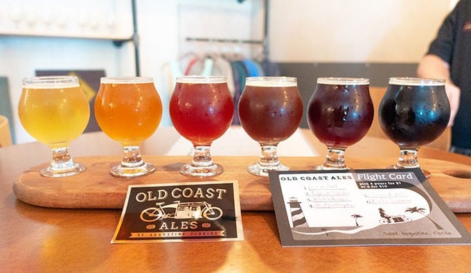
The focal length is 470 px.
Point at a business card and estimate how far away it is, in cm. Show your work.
Pixel: (181, 213)
Opposite edges: (120, 219), (239, 208)
Span in the image = √((239 − 120)² + (219 − 208)²) = 120 px
Physical span ≈ 10.2 cm
Depth = focal length × physical span / span in the image = 470 × 10.2 / 120 = 40.0 cm
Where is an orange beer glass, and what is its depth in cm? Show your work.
Pixel: (129, 118)
Opposite edges: (125, 77), (134, 176)
Span in the image = √((134 − 125)² + (176 − 77)²) = 99 px
Physical span ≈ 9.9 cm
Depth = focal length × physical span / span in the image = 470 × 9.9 / 99 = 47.0 cm
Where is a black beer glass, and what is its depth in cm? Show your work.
Pixel: (413, 116)
Opposite edges: (404, 167), (420, 78)
Span in the image = √((420 − 404)² + (167 − 78)²) = 90 px
Physical span ≈ 8.7 cm
Depth = focal length × physical span / span in the image = 470 × 8.7 / 90 = 45.4 cm
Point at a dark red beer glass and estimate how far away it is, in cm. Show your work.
Pixel: (201, 118)
Opposite edges: (201, 77), (201, 176)
Span in the image = 176 − 77 = 99 px
Physical span ≈ 9.8 cm
Depth = focal length × physical span / span in the image = 470 × 9.8 / 99 = 46.5 cm
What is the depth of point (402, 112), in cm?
45.4
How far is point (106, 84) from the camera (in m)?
0.47
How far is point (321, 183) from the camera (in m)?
0.43
